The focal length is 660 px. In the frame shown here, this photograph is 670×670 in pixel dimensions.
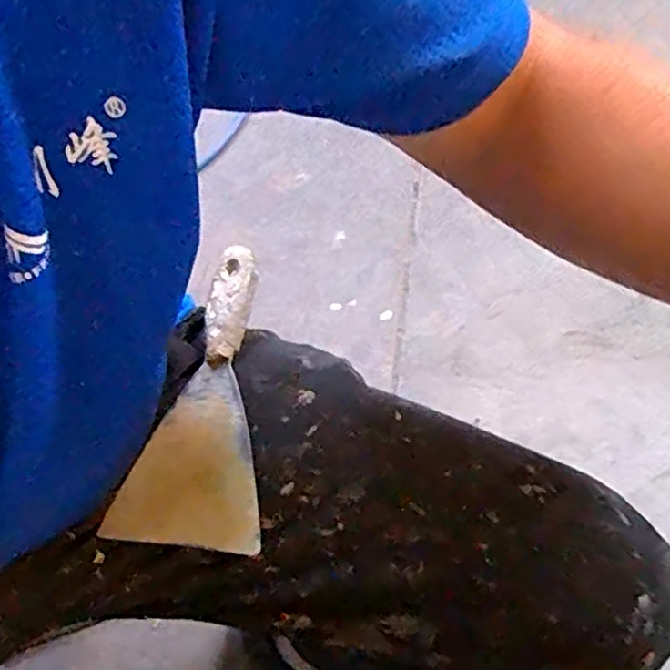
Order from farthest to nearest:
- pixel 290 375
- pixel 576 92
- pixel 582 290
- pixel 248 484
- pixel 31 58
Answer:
1. pixel 582 290
2. pixel 290 375
3. pixel 248 484
4. pixel 576 92
5. pixel 31 58

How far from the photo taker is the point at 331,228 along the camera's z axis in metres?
1.023

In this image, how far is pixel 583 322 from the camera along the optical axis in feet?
3.130

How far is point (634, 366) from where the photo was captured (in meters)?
0.926

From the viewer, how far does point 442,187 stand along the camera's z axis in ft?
3.489

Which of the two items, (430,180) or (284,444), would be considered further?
(430,180)

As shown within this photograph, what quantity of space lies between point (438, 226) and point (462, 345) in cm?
21.3

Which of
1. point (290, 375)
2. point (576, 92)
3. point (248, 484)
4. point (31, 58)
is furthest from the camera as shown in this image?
point (290, 375)

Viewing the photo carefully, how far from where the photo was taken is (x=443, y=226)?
1.036 metres

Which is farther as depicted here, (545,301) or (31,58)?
(545,301)

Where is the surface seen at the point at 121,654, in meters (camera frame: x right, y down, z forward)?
(-0.244, 0.366, 0.705)

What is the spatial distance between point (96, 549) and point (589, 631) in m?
0.280

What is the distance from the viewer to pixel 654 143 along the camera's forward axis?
0.283 metres

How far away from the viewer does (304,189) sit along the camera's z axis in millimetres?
1060

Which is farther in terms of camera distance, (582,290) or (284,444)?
(582,290)

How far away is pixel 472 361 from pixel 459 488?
23.13 inches

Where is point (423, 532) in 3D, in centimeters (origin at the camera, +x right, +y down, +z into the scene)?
(4.4, 10.0, 32.8)

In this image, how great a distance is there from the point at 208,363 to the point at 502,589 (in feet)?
0.738

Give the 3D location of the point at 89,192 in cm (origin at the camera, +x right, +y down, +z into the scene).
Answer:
(-9.0, -5.2, 23.8)

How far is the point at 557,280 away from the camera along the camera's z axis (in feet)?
3.255

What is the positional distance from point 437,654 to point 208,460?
0.165 m

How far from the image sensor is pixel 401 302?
95.6 cm

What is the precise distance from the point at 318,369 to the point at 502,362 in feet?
1.785
